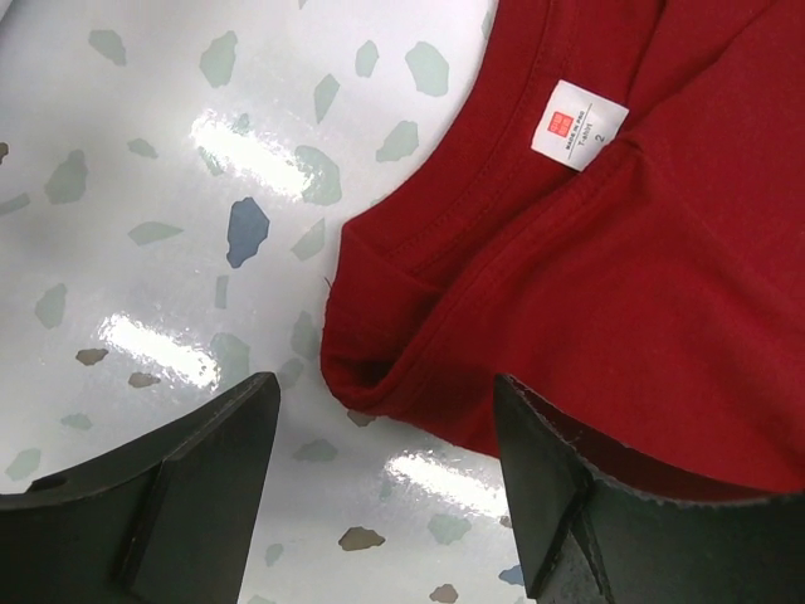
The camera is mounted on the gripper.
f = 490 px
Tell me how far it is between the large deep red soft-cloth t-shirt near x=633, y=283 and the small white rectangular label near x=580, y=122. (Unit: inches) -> 2.3
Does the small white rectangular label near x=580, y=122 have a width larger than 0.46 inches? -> Yes
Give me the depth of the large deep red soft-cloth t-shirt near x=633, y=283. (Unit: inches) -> 6.6
